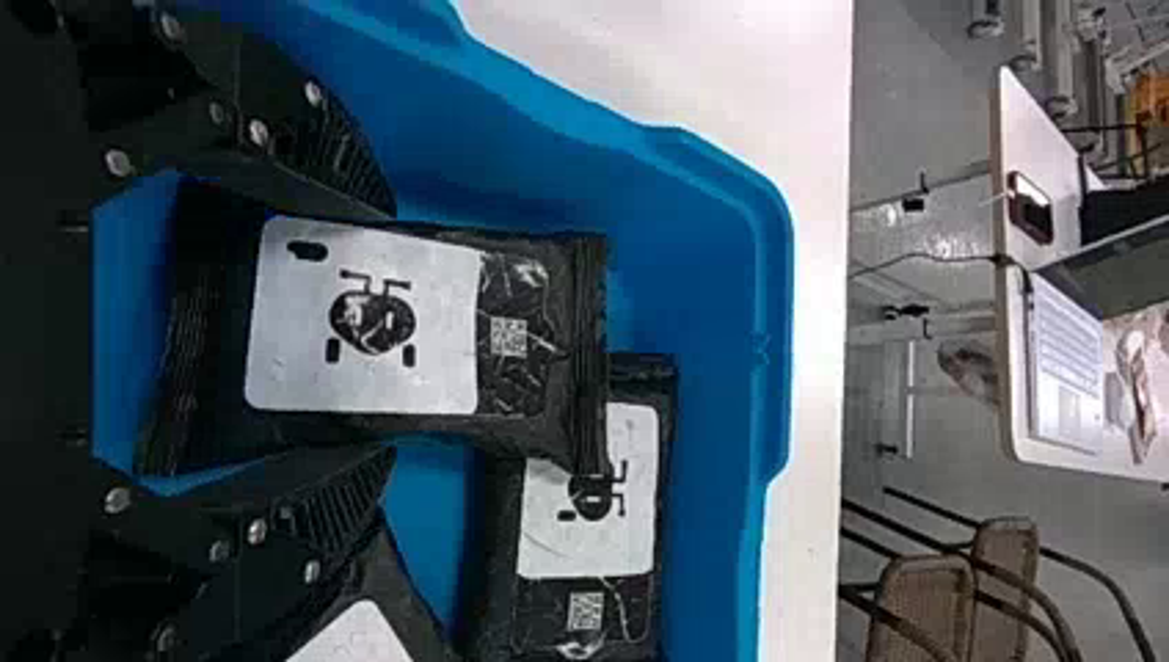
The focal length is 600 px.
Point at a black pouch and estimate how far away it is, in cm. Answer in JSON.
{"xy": [566, 599], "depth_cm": 22.2}
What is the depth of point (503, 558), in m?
0.215
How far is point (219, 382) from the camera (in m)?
0.168
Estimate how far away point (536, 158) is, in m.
0.208
